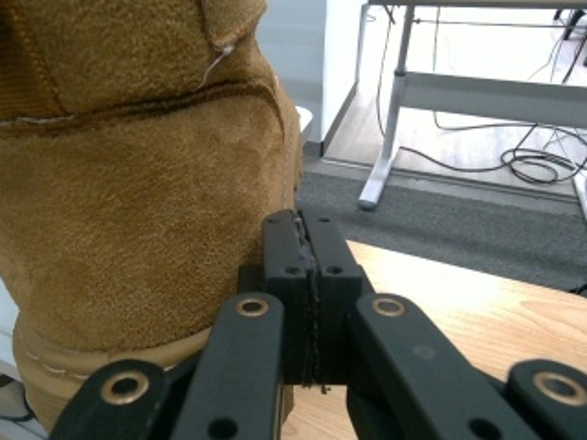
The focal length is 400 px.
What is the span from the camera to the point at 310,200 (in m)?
1.548

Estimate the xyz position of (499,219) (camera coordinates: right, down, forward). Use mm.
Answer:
(728, -3, 1471)

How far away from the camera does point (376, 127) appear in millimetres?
1998

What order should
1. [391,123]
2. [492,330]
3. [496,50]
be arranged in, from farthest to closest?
[496,50], [391,123], [492,330]

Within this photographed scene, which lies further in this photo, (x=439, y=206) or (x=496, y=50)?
(x=496, y=50)

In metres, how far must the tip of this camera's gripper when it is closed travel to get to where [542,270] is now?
1.399

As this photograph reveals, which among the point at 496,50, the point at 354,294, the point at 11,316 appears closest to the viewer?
the point at 354,294

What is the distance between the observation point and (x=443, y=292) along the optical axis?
15.68 inches

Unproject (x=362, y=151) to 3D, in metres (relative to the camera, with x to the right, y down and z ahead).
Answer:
(0.306, -0.311, 1.832)

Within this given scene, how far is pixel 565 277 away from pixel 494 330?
1098 millimetres

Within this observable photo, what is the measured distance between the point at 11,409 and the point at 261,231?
0.939 feet

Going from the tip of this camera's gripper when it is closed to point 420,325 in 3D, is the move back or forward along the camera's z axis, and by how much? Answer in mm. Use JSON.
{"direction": "back", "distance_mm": 43}

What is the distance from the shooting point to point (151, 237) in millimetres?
105

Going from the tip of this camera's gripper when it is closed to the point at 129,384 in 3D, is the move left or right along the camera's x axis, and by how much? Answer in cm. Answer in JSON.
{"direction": "left", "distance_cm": 2.4}

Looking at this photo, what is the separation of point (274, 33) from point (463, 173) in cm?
94.6

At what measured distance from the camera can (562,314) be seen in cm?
38.1

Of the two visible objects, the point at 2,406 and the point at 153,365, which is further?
the point at 2,406

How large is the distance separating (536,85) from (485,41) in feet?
1.707

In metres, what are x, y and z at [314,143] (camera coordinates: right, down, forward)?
(0.089, -0.334, 1.763)

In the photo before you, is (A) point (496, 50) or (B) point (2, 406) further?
(A) point (496, 50)

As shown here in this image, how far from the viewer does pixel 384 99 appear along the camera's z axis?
2.186m

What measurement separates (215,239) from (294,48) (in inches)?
62.33

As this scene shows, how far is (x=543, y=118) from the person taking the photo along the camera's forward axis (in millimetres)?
1501

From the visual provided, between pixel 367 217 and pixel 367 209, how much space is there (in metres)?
0.040

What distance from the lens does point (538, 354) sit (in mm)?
347

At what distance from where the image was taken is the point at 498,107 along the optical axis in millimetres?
1524

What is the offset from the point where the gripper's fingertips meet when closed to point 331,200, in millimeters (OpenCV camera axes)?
(141, -82, 1436)
